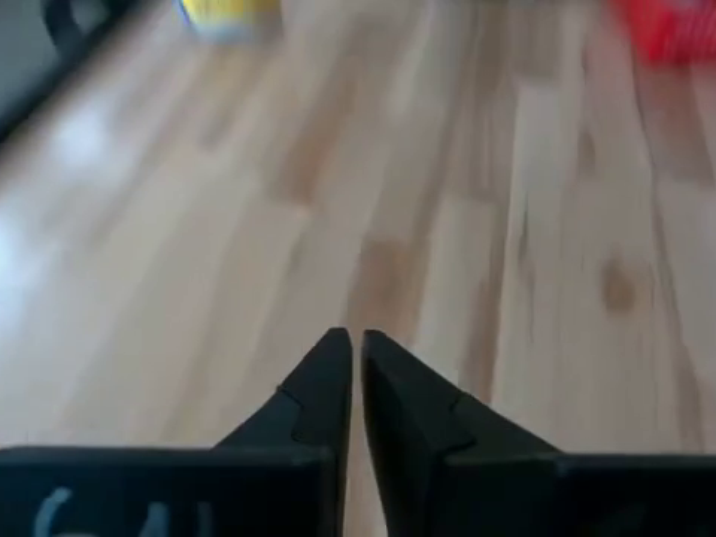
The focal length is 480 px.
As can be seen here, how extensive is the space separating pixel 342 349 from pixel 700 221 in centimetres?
31.6

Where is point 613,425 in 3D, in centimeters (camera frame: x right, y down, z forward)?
(12.3, 7.6, 24.1)

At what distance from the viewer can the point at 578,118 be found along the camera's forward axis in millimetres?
385

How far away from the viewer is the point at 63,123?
0.40 meters

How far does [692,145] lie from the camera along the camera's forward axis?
362mm

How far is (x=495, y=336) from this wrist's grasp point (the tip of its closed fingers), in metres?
0.18

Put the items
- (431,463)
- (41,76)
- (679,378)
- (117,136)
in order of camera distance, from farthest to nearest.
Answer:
(41,76)
(117,136)
(679,378)
(431,463)

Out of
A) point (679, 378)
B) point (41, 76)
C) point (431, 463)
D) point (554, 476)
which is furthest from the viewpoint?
point (41, 76)

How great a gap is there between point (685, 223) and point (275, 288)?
10.23 inches

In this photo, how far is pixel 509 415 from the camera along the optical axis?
245 mm

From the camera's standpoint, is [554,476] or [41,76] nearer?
[554,476]

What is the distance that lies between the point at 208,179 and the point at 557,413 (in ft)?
0.90

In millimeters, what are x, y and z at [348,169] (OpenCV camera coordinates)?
(-8, -73, 358)

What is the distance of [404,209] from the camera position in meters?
0.33

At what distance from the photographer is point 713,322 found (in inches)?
10.81

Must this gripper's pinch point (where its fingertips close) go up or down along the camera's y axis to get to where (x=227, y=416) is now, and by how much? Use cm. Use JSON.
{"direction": "down", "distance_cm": 5.7}

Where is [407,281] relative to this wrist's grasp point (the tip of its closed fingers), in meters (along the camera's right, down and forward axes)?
(0.029, -0.013, 0.186)

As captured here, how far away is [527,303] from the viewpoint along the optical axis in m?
0.28

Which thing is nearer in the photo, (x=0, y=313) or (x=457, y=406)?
(x=457, y=406)

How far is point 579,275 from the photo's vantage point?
296mm

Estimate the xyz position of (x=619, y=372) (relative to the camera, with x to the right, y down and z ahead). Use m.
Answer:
(0.134, 0.053, 0.258)

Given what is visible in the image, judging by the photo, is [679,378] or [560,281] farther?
[560,281]

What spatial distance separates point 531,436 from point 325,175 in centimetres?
30.8

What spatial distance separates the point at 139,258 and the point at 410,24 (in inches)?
13.74

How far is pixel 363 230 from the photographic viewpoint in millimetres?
321

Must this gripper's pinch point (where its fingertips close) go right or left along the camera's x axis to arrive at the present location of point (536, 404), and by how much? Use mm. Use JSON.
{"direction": "right", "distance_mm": 88}
